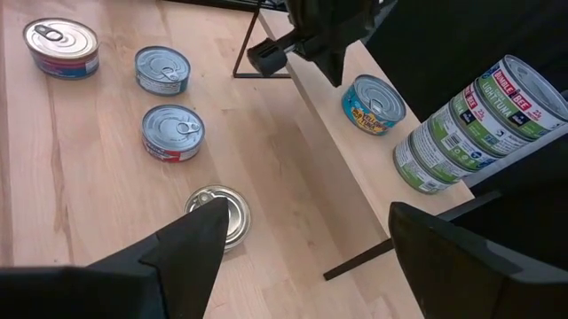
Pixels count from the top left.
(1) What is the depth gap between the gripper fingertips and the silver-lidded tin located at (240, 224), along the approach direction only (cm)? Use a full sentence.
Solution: Looking down the gripper's axis, the fingertips are behind the silver-lidded tin located at (240, 224) by 21.5 centimeters.
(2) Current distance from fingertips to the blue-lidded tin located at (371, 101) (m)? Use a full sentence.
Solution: From the fingertips, the distance to the blue-lidded tin located at (371, 101) comes to 0.304 meters.
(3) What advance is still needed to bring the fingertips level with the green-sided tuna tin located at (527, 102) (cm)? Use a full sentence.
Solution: The approach-axis offset between the TCP and the green-sided tuna tin located at (527, 102) is 15.8 centimeters.
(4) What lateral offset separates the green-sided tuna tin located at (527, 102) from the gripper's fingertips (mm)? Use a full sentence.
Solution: The lateral move that lines the hand up with the green-sided tuna tin located at (527, 102) is 203 millimeters to the right.
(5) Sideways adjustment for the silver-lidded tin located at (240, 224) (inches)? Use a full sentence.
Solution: The left/right displacement of the silver-lidded tin located at (240, 224) relative to the tool tip is 2.7 inches to the left.
